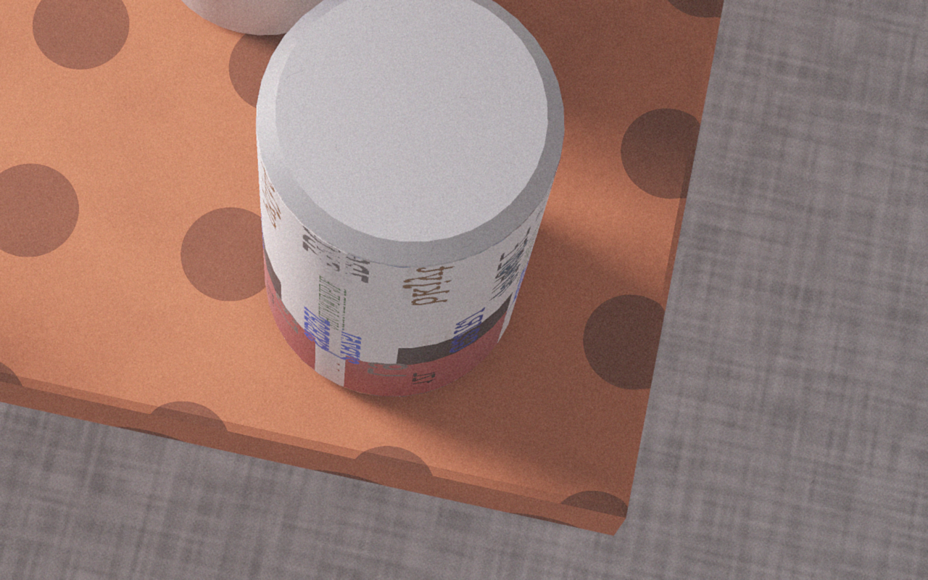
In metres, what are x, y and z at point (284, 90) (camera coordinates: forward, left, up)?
(0.487, 0.038, 0.042)

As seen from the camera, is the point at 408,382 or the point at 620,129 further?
the point at 620,129

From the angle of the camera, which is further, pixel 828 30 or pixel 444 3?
pixel 828 30

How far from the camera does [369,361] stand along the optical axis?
559 mm

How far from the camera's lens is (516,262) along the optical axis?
1.707ft

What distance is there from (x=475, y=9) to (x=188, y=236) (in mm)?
140

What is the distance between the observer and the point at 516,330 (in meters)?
0.602

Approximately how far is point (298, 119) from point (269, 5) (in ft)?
0.405

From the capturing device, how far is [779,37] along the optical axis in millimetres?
1479

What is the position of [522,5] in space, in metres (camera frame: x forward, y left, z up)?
(0.629, -0.016, 0.078)

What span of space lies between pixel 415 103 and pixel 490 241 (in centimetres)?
3.4

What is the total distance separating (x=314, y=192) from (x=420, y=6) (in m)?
0.048

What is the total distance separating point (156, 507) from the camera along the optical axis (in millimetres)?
1366

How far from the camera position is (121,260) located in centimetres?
60.0

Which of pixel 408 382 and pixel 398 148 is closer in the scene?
pixel 398 148

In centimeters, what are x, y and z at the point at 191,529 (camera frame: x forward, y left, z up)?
(136.3, 16.2, -14.2)

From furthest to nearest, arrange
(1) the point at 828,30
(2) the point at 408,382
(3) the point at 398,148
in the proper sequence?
(1) the point at 828,30
(2) the point at 408,382
(3) the point at 398,148

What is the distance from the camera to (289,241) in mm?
505

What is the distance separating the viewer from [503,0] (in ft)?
2.063

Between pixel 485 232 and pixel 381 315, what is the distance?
0.047m

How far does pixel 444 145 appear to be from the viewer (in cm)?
48.5

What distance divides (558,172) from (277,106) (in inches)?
5.73

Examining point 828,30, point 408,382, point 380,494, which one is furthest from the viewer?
point 828,30
